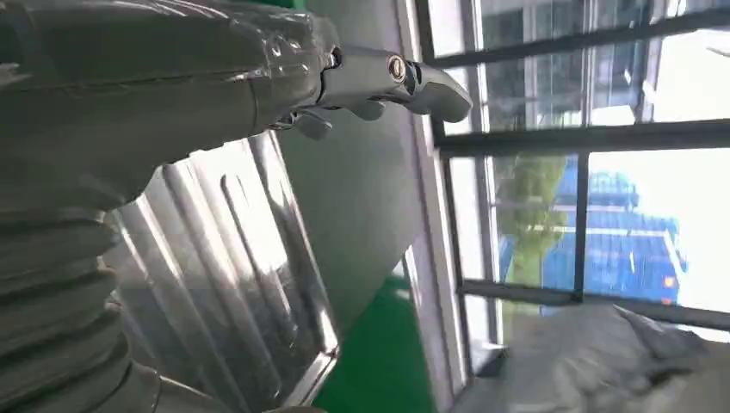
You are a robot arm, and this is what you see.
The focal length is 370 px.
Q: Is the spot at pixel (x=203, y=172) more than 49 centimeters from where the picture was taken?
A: no
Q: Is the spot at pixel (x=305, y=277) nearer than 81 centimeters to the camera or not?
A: yes
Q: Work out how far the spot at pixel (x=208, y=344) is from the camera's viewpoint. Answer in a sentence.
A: The camera is separated from the spot at pixel (x=208, y=344) by 30.1 centimeters.
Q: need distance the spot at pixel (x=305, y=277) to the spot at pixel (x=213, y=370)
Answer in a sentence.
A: The spot at pixel (x=305, y=277) and the spot at pixel (x=213, y=370) are 13.2 centimeters apart.
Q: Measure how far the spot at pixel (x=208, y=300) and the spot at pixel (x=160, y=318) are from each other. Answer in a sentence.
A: The actual distance between the spot at pixel (x=208, y=300) and the spot at pixel (x=160, y=318) is close to 4.2 centimeters.
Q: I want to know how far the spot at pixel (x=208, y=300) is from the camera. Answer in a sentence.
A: In this image, the depth of the spot at pixel (x=208, y=300) is roughly 30.0 centimeters.
